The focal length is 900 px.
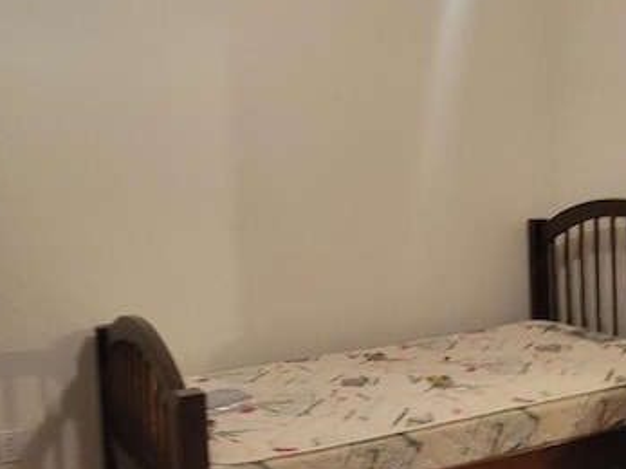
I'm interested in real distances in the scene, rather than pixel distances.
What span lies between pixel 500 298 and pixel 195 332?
4.59ft

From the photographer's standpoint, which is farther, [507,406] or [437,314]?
[437,314]

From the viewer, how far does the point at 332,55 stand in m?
3.52

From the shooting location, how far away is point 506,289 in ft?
12.9

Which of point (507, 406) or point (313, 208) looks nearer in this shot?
point (507, 406)

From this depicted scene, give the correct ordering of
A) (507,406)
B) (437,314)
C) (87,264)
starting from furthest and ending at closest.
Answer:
(437,314), (87,264), (507,406)

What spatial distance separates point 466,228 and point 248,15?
1276 millimetres

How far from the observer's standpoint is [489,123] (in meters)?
3.84

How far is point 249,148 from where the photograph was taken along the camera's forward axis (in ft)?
11.1

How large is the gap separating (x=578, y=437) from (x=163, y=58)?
1917mm

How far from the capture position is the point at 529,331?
11.9 ft

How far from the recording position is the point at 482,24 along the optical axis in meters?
3.80

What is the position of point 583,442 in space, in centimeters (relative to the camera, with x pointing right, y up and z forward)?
(86, -66, 279)

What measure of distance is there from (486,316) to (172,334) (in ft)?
4.62

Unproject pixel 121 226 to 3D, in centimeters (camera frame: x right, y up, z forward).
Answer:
(-67, 3, 320)

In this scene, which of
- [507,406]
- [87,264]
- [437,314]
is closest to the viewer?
[507,406]

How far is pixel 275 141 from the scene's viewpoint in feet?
11.3

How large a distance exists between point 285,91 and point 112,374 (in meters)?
1.23

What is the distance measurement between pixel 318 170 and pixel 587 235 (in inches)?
47.4

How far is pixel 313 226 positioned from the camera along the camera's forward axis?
3.52 meters

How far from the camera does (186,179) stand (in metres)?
3.29

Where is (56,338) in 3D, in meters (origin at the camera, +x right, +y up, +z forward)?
(-0.88, -0.36, 3.15)
